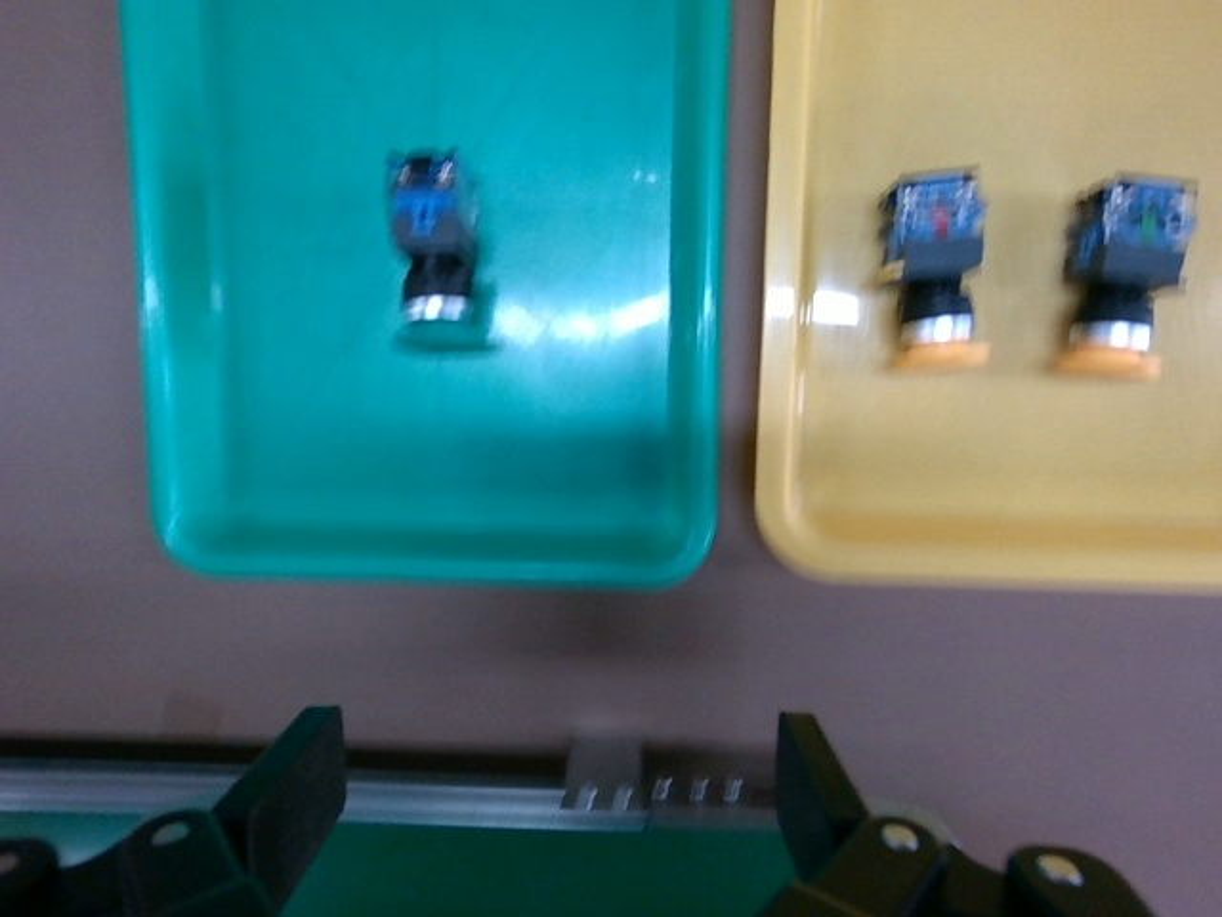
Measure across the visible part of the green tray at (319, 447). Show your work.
Physical size ≈ 25.0 cm
Edges: (142, 293), (718, 293)
Size in the image = 718 − 142 = 576 px
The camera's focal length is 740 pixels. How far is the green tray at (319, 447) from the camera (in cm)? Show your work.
Depth = focal length × physical size ÷ size in the image = 740 × 25.0 ÷ 576 = 32.1 cm
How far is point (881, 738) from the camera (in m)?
0.355
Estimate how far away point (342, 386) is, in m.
0.343
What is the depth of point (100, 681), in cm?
36.5
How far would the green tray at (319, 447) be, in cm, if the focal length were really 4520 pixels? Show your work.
Depth = focal length × physical size ÷ size in the image = 4520 × 25.0 ÷ 576 = 196.2 cm
